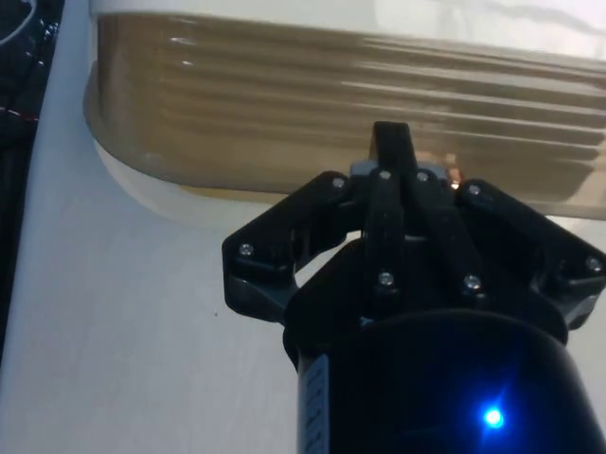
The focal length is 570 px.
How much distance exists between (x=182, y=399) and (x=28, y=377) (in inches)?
5.65

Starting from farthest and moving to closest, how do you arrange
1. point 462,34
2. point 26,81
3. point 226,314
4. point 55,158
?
point 26,81 → point 226,314 → point 55,158 → point 462,34

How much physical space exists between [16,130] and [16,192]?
0.149 meters

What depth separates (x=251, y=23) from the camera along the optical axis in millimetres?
226

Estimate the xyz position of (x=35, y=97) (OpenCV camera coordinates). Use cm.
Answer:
(-56.8, -29.4, 122.6)

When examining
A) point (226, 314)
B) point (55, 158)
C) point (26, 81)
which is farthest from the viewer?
point (26, 81)

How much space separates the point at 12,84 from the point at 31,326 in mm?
868

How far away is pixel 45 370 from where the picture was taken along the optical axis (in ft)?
1.793

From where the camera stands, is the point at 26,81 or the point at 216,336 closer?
the point at 216,336

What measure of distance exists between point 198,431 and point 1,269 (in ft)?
2.628

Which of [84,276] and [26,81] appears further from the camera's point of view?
[26,81]

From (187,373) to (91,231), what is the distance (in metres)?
0.163

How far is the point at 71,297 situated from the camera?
0.529m

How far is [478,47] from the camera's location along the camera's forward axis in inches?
9.37

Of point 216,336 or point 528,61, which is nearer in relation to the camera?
point 528,61

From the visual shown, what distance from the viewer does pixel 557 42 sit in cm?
23.8

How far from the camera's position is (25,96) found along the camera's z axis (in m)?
1.223

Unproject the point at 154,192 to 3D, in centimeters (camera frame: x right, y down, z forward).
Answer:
(-9.3, -2.8, 35.7)

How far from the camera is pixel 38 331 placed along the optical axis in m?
0.535

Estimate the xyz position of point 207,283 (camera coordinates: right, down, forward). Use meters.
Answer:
(-0.091, 0.043, 0.538)

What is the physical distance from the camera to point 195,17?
0.221m

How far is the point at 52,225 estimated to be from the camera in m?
0.511

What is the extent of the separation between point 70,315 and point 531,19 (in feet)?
1.502
